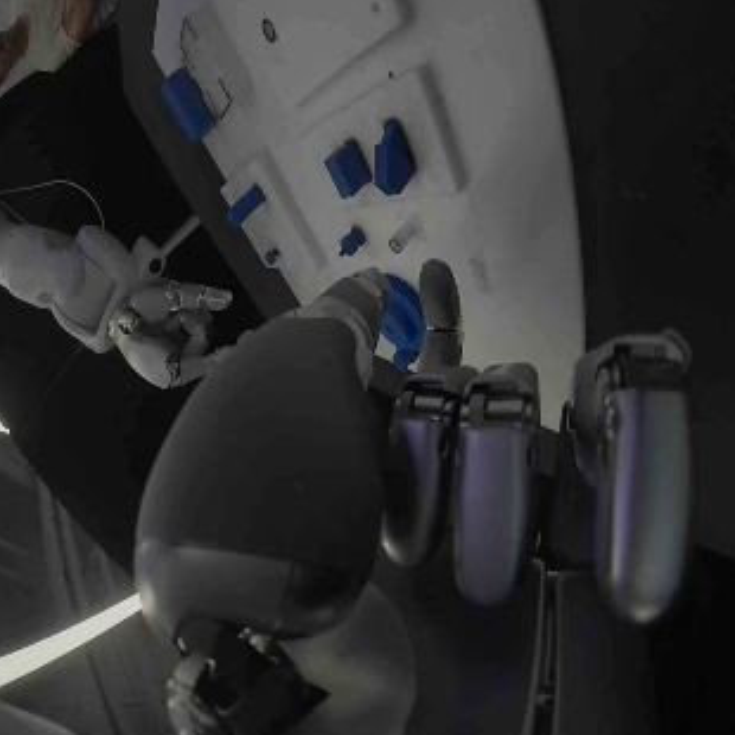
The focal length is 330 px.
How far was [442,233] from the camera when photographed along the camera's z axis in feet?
0.603

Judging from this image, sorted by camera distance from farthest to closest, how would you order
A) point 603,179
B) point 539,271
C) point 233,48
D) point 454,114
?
point 233,48 → point 539,271 → point 454,114 → point 603,179

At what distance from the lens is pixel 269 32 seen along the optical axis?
0.146 metres

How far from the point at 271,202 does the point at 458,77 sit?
22.3 centimetres

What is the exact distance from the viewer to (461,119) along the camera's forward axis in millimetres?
125

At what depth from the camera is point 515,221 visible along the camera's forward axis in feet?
0.463

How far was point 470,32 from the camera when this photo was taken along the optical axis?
0.094m

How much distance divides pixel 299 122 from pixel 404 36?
111 mm

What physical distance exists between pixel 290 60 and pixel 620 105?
171 mm

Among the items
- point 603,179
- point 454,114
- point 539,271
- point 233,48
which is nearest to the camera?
point 603,179

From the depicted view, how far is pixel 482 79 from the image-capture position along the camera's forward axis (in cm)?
10.5

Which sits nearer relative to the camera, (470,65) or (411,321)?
(470,65)

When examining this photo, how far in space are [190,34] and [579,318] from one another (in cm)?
30.6

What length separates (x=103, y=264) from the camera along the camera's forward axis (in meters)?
0.306

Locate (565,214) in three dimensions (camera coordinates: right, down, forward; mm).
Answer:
(86, -52, 119)

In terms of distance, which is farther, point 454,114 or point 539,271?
point 539,271

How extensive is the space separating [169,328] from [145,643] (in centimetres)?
249.7

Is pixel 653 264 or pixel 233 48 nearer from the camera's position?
pixel 653 264

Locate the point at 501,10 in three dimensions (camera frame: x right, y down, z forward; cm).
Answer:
(4.8, -10.1, 8.1)

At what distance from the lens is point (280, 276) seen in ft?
1.587

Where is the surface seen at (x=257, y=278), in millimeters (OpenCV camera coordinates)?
(-214, -136, 598)

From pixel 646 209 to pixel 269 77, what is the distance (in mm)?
235

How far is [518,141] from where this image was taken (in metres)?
0.113
